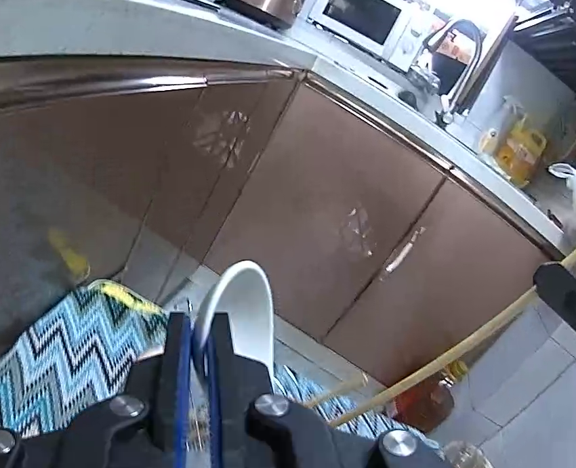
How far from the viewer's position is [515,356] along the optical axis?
1019mm

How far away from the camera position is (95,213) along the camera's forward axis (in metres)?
0.397

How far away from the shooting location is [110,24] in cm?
23.1

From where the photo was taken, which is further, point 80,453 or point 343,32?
point 343,32

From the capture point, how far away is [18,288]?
0.325 metres

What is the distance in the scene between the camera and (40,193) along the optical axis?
0.916ft

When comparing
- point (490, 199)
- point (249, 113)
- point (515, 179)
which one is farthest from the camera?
point (515, 179)

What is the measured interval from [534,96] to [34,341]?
5.556 feet

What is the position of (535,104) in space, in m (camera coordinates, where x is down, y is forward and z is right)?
(-0.468, 1.353, 0.984)

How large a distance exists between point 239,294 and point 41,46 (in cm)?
18.0

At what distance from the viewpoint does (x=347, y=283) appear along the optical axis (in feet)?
3.881

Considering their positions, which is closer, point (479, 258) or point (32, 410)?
point (32, 410)

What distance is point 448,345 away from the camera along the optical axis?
1.166 meters

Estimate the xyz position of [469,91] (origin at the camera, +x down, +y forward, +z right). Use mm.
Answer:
(-510, 1390, 703)

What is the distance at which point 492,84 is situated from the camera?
1.380 meters

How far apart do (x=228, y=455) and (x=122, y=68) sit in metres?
0.299

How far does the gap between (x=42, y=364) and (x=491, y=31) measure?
66.07 inches
